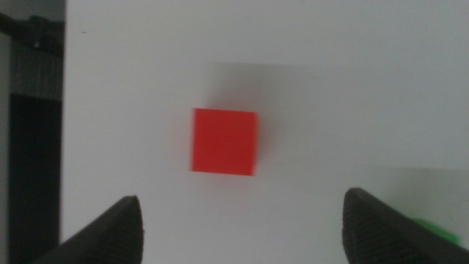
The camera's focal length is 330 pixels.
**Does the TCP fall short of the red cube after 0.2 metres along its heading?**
No.

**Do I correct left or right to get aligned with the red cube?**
Left.

